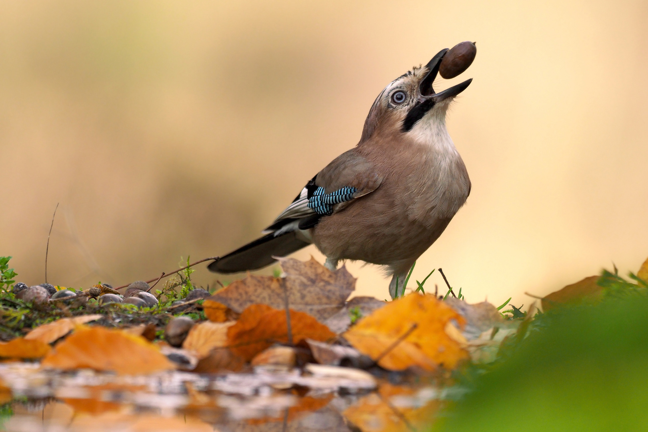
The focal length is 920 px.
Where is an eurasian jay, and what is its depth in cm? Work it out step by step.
Location: (376, 187)
Edge pixels: (220, 273), (471, 80)
Size in the image = sqrt((471 - 220)^2 + (273 - 80)^2) = 317 px
Actual size: about 24.0 cm
Depth = focal length * actual size / size in the image = 920 * 24.0 / 317 = 69.7 cm
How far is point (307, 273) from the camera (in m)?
0.490
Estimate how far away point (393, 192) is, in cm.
67.0
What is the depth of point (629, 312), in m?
0.349
